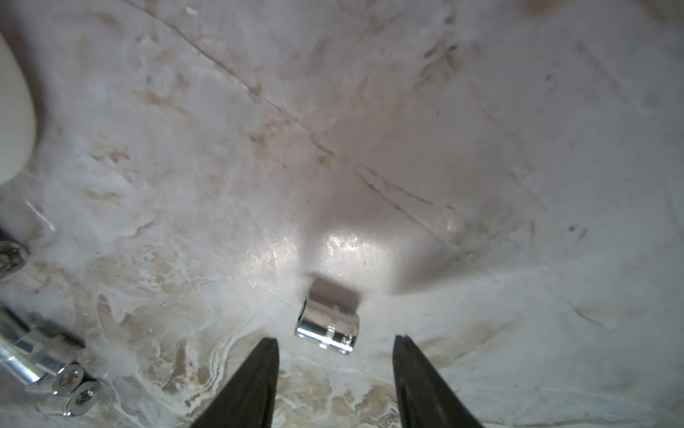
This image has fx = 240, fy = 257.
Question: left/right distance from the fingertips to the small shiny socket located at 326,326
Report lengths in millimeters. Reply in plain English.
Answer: 5 mm left.

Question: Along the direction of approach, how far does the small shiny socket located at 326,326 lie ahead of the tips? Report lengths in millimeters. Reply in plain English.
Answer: Something like 8 mm.

